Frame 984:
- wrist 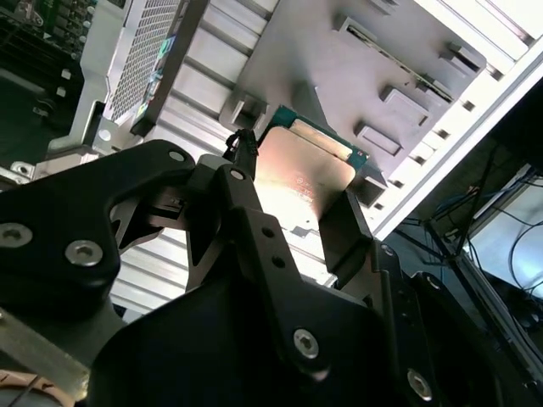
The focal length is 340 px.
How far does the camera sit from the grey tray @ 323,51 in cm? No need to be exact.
34

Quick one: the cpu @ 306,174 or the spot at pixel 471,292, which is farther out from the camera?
spot at pixel 471,292

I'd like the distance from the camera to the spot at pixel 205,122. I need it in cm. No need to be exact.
39

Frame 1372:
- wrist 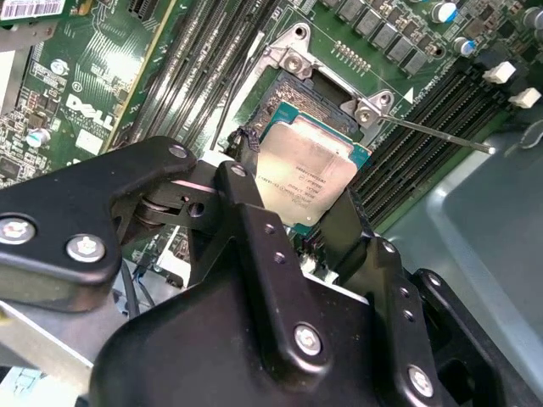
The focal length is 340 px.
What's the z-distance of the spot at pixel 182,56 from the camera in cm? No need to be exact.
17

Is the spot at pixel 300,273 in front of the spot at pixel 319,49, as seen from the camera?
Yes.

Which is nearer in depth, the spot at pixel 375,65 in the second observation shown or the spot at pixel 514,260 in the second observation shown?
spot at pixel 514,260 in the second observation shown

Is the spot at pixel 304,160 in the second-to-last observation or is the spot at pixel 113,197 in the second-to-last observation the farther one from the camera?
spot at pixel 304,160 in the second-to-last observation

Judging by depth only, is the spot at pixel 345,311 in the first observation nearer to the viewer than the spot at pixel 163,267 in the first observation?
Yes.

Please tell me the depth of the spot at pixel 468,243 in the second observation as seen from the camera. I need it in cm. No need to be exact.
17

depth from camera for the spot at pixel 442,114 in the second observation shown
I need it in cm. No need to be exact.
18

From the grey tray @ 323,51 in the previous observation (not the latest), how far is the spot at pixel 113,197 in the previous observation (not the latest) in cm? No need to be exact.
32

